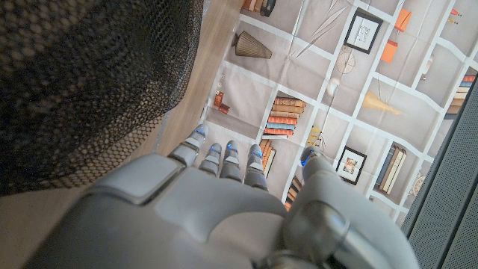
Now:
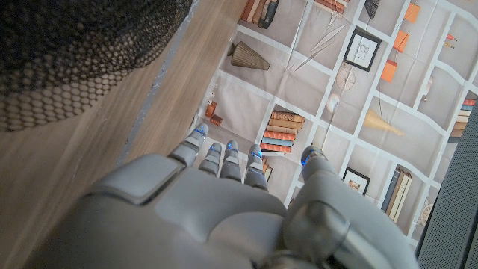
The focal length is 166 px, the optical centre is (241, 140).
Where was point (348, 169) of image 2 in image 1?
[346, 148]
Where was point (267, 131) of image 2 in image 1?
[270, 116]
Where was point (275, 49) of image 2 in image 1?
[277, 37]
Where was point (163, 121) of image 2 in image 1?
[181, 115]
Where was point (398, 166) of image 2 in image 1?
[394, 143]
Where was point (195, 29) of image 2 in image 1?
[204, 33]
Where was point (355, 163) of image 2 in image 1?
[353, 142]
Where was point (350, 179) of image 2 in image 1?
[348, 157]
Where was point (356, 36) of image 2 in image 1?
[357, 18]
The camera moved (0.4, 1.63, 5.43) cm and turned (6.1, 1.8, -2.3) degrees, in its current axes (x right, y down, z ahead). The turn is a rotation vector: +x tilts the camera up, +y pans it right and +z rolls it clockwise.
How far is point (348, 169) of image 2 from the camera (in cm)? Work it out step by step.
Match in image 1: (346, 148)
Lens distortion: small
Without the rotation = (346, 148) rotated by (-6.1, -1.8, 2.3) degrees = (339, 170)
Shift in x = 339 − 348 = -9 px, too small to triangulate
Depth by eye ≈ 54.9 cm
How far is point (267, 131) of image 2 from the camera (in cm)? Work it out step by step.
Match in image 1: (270, 116)
Lens distortion: small
Without the rotation = (270, 116) rotated by (-6.1, -1.8, 2.3) degrees = (265, 135)
Shift in y = 135 − 131 = 4 px, too small to triangulate
Depth by eye ≈ 52.6 cm
